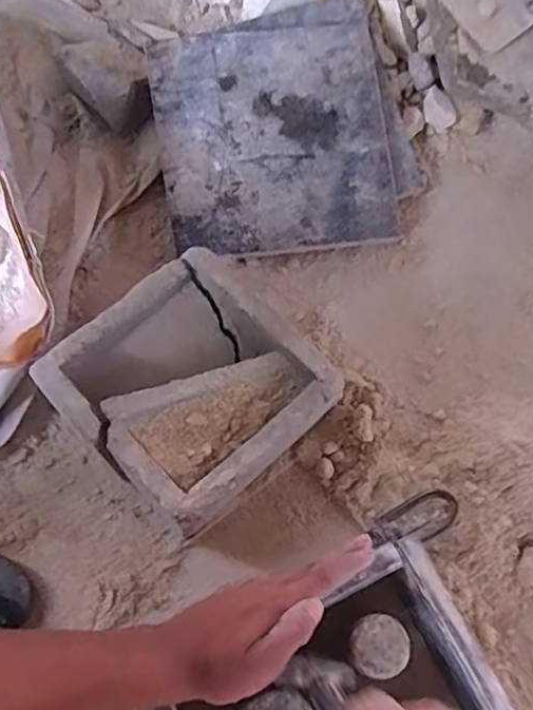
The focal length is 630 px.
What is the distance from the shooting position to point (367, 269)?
2.336 feet

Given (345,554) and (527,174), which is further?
(527,174)

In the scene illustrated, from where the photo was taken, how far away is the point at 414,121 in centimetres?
76.3

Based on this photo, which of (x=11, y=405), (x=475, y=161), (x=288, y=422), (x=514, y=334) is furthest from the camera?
(x=475, y=161)

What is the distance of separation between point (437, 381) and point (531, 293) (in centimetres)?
15.3

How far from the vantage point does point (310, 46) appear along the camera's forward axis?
717mm

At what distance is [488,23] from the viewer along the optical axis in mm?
707

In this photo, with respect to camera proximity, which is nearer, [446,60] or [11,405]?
[11,405]

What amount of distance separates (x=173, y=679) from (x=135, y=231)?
484mm

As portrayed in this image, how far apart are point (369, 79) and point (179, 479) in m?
0.491

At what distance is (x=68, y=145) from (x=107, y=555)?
0.472m

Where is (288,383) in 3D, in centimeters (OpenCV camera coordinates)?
(2.0, 2.6, 56.9)

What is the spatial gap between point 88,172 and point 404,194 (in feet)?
1.185

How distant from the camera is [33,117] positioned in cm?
74.9

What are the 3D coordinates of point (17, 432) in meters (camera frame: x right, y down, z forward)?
(-0.245, 0.076, 0.613)

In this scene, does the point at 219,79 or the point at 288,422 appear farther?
the point at 219,79

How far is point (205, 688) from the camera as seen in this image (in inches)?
15.37

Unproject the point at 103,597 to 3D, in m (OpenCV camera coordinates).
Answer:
(-0.149, 0.222, 0.563)

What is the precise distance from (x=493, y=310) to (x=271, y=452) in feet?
1.055

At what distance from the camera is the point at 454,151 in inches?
30.16

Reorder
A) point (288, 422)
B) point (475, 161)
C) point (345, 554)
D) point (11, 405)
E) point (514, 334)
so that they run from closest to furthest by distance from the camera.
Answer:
1. point (345, 554)
2. point (288, 422)
3. point (11, 405)
4. point (514, 334)
5. point (475, 161)

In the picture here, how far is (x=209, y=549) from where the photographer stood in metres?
0.586

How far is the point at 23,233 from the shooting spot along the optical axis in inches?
21.69
